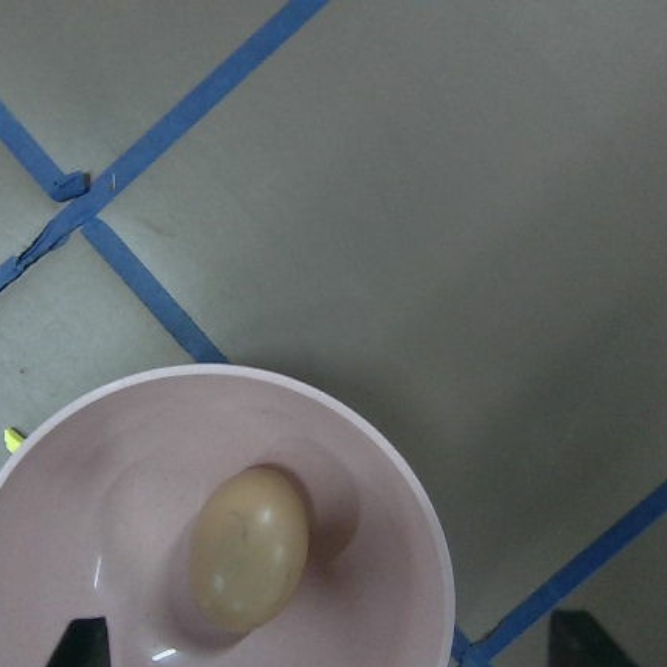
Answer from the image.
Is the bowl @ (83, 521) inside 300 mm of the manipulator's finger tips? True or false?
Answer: True.
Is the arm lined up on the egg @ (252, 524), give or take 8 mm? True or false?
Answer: False.
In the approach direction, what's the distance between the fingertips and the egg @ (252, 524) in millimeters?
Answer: The egg @ (252, 524): 85 mm.
